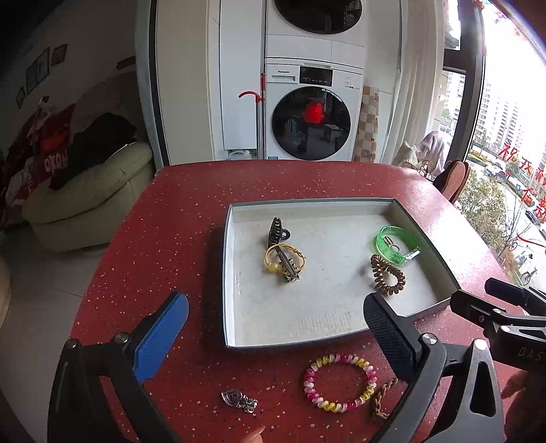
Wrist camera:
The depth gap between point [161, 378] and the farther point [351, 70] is 75 centimetres.
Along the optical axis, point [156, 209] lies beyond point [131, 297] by 14 centimetres.
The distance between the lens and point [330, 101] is 105 centimetres.
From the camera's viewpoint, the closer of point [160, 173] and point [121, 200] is point [160, 173].
